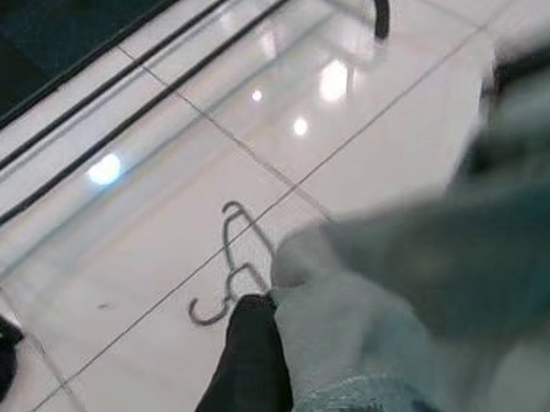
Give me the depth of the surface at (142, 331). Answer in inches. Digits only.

34.9

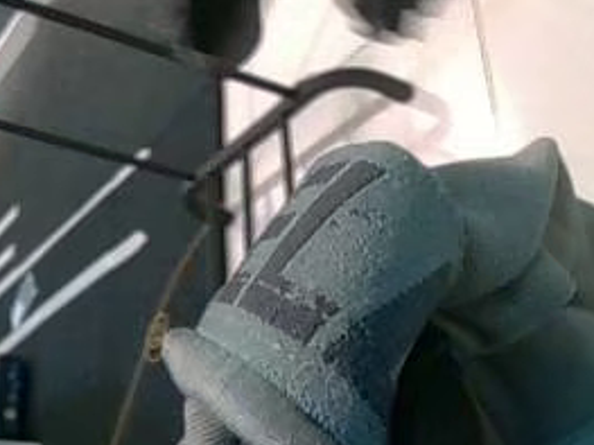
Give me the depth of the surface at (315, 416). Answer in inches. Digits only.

2.8

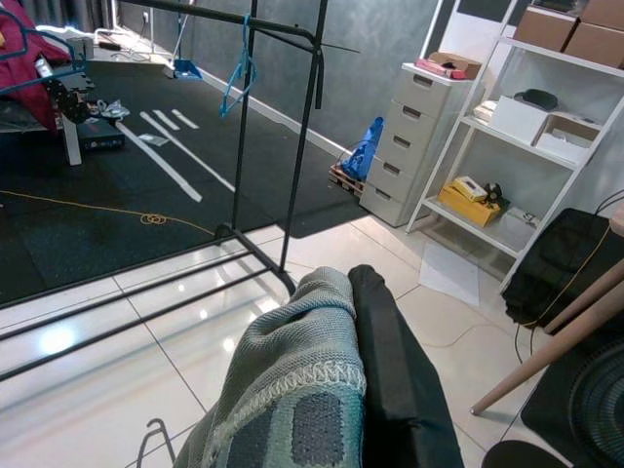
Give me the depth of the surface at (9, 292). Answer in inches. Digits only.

43.5

